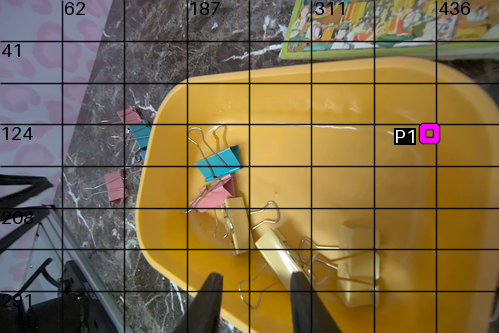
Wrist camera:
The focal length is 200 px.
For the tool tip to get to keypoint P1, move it 112mm to the right, 53mm up and 60mm forward.
